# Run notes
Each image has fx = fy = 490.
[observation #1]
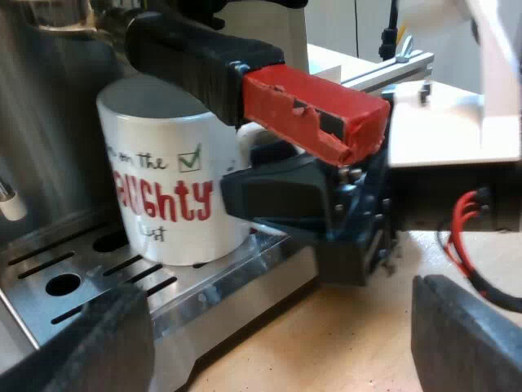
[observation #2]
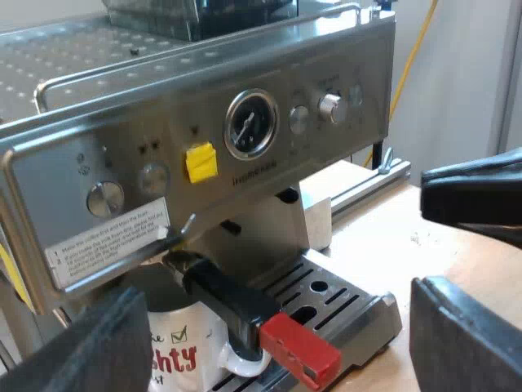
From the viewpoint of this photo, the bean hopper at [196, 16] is 33.3 cm away.
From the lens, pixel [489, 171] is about 24.6 cm away.
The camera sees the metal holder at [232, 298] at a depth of 29.8 cm.
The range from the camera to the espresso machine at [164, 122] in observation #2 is 27.0 cm.
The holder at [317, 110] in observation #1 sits 14.2 cm from the camera.
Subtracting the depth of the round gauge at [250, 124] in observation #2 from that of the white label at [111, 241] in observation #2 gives -4.6 cm.
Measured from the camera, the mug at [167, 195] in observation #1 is 26.8 cm away.
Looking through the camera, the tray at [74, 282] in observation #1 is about 29.3 cm away.
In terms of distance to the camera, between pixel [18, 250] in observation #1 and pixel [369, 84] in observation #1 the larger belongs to pixel [369, 84] in observation #1.
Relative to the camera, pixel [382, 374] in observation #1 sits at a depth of 29.5 cm.
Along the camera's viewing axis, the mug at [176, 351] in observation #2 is 38.0 cm out.
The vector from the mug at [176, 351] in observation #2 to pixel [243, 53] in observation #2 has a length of 22.5 cm.
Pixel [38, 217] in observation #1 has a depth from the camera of 31.8 cm.
